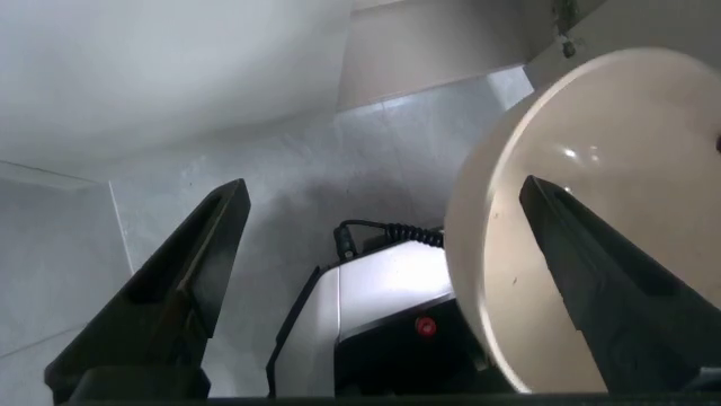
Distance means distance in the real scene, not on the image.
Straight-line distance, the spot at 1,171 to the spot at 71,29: 0.296 m.
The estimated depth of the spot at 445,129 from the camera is 0.792 m.
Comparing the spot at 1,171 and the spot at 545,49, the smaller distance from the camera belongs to the spot at 1,171.
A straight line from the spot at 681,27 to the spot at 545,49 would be 0.219 m long.
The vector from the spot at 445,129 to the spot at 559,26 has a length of 0.273 m.
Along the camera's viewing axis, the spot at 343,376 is 0.489 m out.
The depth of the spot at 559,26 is 0.601 m.
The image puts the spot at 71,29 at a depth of 0.248 m.
